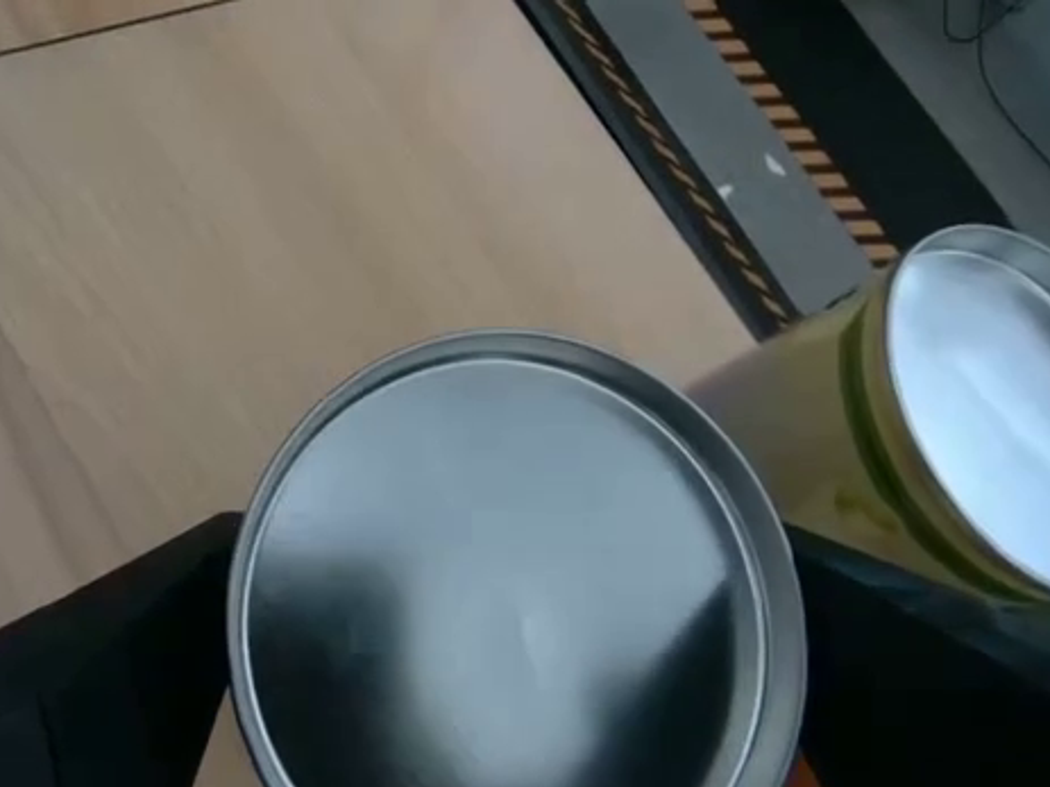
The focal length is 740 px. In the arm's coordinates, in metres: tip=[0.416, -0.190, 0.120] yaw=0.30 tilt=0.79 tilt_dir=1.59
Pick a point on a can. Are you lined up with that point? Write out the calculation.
Can: at (515, 579)
Spot straight below the gripper: (502, 536)
Offset right in the image ≈ -0.006 m
Offset up in the image ≈ -0.010 m
Image right, in the arm's axes = (cos(yaw), sin(yaw)) = (cos(0.30), sin(0.30)) = (0.955, 0.296)
Image up, in the arm's axes = (-sin(yaw), cos(yaw)) = (-0.296, 0.955)
Move = offset right × image right + offset up × image up = -0.006 × (0.955, 0.296) + (-0.010) × (-0.296, 0.955) = (-0.003, -0.011) m
Goal = tip + move = (0.416, -0.190) + (-0.003, -0.011) = (0.413, -0.201) m
Length of the move = √((-0.003)² + (-0.011)²) = 0.011 m
Lined up (within 0.02 m)? 0.011 < 0.02, so yes
